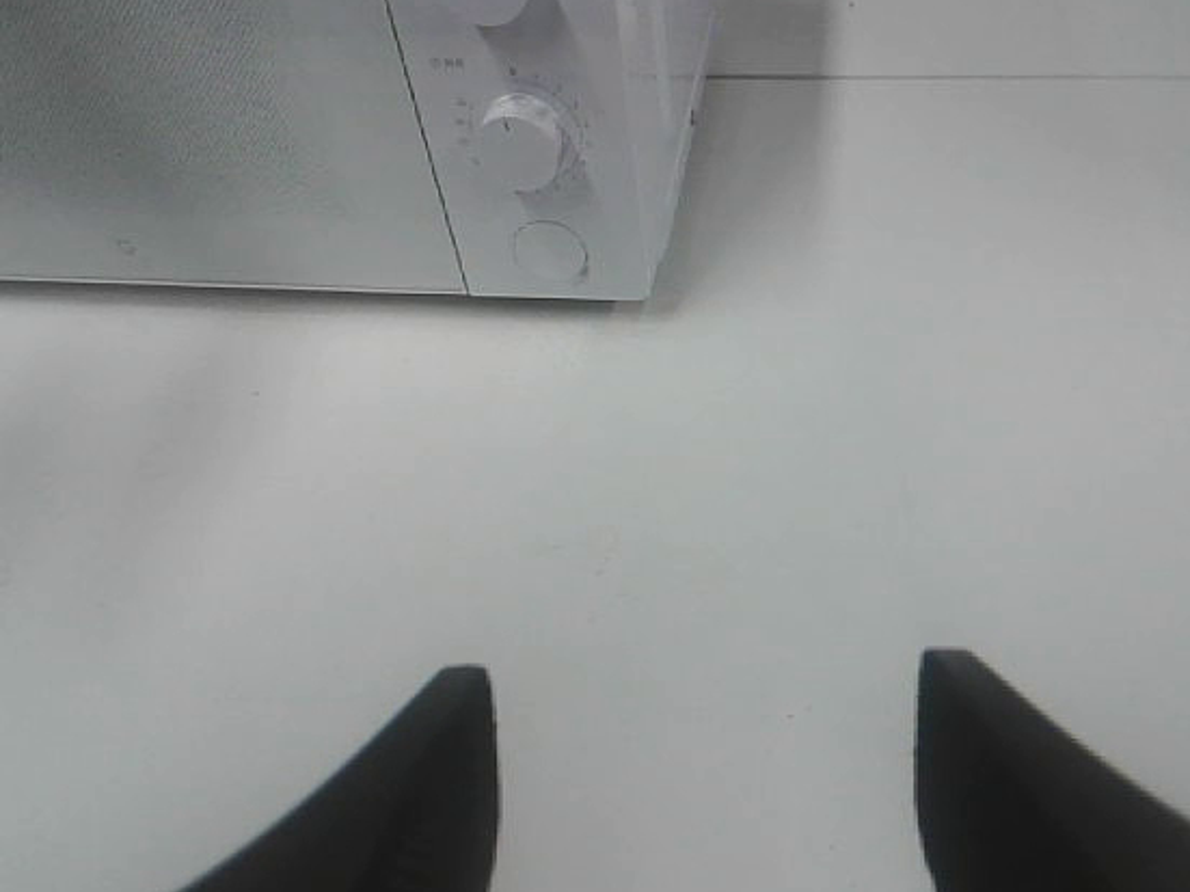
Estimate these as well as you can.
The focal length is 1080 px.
For horizontal centring in the image, the microwave at pixel (372, 132) has to move to the right.
The translation of the round button at pixel (549, 251) that puts it where the microwave at pixel (372, 132) is, in camera coordinates, is 0.070 m to the left, 0.043 m up and 0.037 m back.
